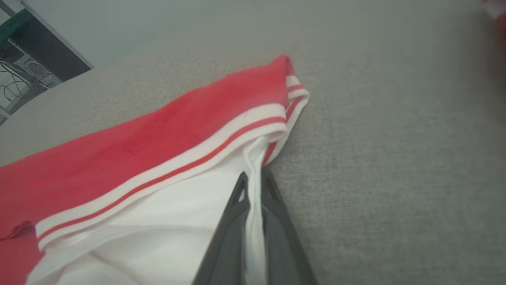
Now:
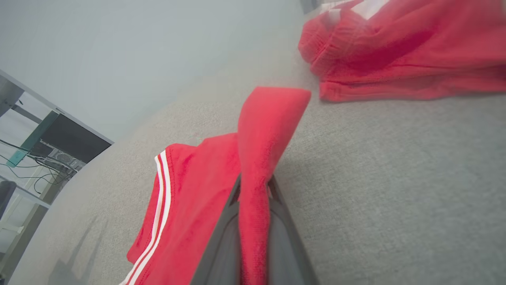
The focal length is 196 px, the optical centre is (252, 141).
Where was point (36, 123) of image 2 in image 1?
[8, 16]
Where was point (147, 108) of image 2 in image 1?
[141, 35]
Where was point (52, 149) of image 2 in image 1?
[23, 54]
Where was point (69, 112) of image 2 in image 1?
[40, 13]
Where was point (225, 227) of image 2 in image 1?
on the gripper
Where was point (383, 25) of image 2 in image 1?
out of view
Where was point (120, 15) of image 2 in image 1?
out of view
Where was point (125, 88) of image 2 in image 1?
[117, 0]
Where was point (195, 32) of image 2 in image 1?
out of view
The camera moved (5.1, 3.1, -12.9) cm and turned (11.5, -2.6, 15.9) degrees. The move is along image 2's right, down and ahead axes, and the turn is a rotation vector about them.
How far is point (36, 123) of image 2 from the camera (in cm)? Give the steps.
Same point in image 1: (8, 16)
Lens distortion: too large to triangulate
Depth ≈ 111.8 cm
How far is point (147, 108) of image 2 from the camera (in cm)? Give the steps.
Same point in image 1: (141, 35)
Lens distortion: small
Corrected for the turn = (141, 35) rotated by (-11.5, 2.6, -15.9) degrees = (142, 112)
Shift in x = 142 − 147 = -5 px, too small to triangulate
Depth ≈ 76.4 cm
